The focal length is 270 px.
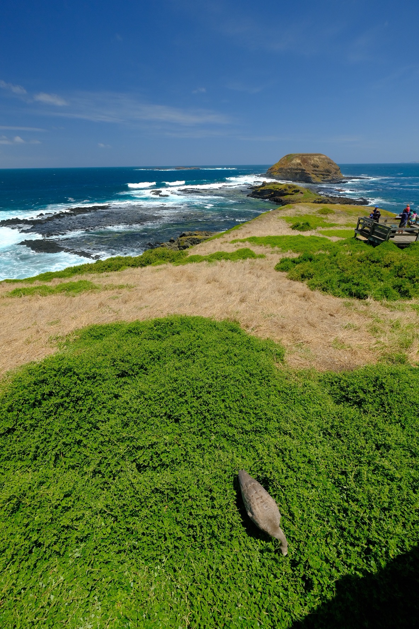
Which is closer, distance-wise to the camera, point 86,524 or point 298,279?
point 86,524

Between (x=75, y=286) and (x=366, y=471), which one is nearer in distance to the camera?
(x=366, y=471)

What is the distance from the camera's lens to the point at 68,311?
39.9 ft

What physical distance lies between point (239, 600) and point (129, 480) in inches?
101

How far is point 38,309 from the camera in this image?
12.5 meters

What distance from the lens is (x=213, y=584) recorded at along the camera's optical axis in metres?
4.01

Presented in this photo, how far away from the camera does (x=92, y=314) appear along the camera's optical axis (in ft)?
38.6

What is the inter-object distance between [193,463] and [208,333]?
482 centimetres

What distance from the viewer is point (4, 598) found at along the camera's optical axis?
3861mm

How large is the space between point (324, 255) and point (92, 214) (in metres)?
54.1

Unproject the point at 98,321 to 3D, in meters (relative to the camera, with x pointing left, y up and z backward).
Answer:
(4.70, -0.28, -11.21)

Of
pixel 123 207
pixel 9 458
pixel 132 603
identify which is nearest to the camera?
pixel 132 603

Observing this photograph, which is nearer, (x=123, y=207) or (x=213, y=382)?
(x=213, y=382)

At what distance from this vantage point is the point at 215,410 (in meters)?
6.46

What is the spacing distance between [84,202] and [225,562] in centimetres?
8563

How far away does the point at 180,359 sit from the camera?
8.34 metres

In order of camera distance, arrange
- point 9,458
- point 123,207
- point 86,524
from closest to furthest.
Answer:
point 86,524 → point 9,458 → point 123,207

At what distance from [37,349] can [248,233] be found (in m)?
26.5

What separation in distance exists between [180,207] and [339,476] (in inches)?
2681

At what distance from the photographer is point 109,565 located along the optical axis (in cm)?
420

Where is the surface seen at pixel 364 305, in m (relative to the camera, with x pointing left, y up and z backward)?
(-6.94, 0.42, -11.87)

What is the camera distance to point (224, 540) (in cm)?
448

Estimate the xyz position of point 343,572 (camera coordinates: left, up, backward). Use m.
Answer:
(-2.04, -3.91, -4.03)
